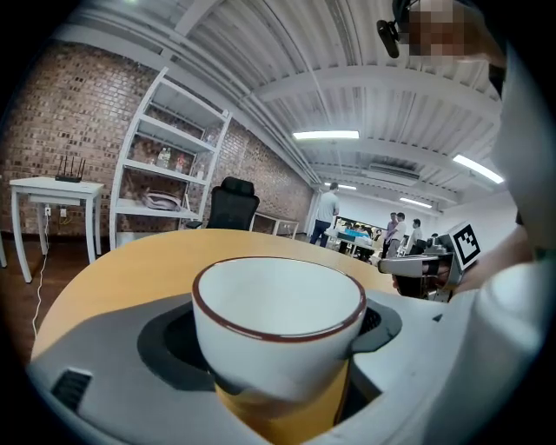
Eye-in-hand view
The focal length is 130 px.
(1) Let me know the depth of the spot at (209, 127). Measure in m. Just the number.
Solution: 1.55
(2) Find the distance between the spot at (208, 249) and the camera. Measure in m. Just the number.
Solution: 0.37
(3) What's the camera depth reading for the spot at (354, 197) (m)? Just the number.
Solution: 4.87
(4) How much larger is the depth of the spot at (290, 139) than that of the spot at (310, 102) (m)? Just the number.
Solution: 0.82
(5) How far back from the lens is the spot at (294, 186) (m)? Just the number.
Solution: 4.57
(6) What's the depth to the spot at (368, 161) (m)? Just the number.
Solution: 3.09
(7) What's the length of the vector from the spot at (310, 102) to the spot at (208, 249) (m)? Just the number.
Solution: 2.77
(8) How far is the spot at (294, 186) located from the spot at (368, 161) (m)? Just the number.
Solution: 2.50
